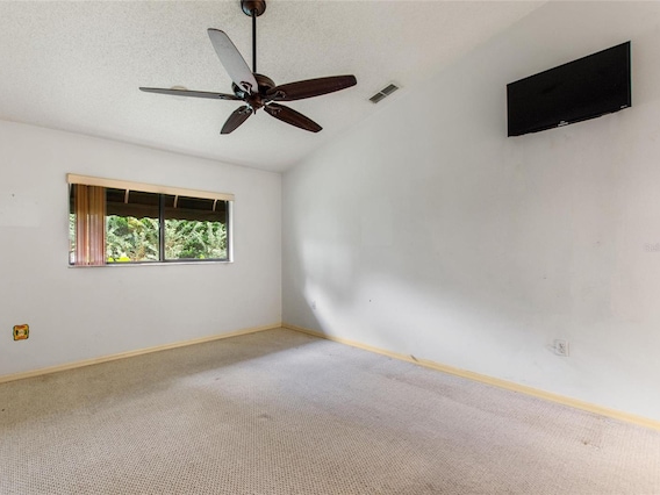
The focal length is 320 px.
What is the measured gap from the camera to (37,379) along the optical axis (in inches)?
117

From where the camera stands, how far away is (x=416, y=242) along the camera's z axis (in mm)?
3582

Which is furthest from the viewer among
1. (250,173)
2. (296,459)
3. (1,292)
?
(250,173)

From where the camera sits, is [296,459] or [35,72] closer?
[296,459]

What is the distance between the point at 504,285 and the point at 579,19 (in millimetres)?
2194

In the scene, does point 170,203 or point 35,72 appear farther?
point 170,203

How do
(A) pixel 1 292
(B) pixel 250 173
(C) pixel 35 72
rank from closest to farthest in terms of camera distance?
1. (C) pixel 35 72
2. (A) pixel 1 292
3. (B) pixel 250 173

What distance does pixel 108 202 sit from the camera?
3.59m

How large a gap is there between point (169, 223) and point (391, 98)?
10.3 feet

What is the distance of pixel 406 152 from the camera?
3.67 metres

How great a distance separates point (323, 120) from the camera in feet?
12.6

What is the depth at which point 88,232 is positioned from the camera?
337 cm

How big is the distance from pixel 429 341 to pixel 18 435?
11.3 feet

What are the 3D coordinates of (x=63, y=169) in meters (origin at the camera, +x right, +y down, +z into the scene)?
(-2.80, -0.82, 3.23)

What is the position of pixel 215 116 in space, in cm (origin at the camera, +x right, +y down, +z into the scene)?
(-122, -138, 334)

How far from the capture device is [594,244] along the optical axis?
2559 mm

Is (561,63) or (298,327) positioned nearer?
(561,63)

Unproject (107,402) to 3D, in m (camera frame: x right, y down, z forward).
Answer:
(-1.82, 1.26, 2.53)

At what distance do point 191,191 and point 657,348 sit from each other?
474 cm

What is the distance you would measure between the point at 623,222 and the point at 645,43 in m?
1.24

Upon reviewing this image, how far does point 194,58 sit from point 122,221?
2.20m

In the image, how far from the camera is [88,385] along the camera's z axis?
112 inches

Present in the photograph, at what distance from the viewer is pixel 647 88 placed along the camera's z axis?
2348mm
